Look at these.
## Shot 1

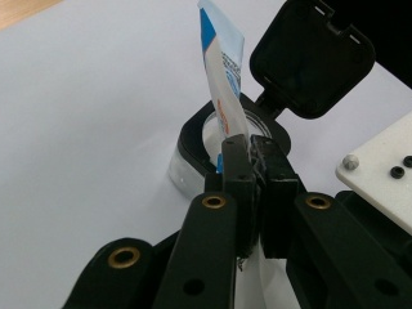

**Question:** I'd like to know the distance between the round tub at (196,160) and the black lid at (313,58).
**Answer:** 110 mm

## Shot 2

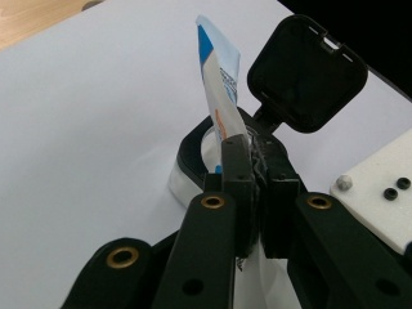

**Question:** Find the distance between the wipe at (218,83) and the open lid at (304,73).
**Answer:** 99 mm

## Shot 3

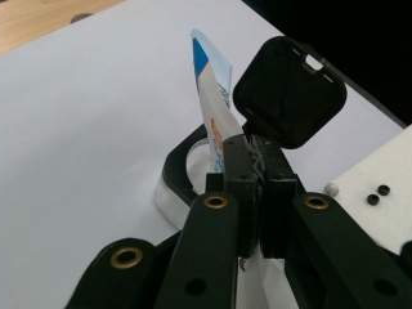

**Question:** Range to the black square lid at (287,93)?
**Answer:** 210 mm

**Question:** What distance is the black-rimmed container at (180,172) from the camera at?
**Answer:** 209 mm

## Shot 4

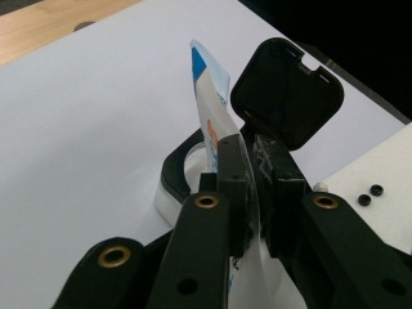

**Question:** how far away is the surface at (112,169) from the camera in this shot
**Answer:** 286 mm

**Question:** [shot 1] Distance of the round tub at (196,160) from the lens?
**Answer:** 197 mm

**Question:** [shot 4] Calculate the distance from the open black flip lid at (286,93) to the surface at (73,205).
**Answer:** 210 mm

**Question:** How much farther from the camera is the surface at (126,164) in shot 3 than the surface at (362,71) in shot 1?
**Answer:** 107 mm

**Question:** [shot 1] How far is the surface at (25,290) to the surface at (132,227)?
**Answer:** 86 mm

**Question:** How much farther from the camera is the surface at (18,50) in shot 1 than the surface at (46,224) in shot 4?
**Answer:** 40 mm

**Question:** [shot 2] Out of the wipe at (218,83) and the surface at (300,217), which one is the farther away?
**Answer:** The wipe at (218,83)

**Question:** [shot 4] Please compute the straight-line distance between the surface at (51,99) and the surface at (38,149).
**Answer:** 62 mm

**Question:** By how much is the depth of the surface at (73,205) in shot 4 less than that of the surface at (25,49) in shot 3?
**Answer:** 55 mm

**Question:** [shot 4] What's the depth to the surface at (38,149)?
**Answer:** 277 mm

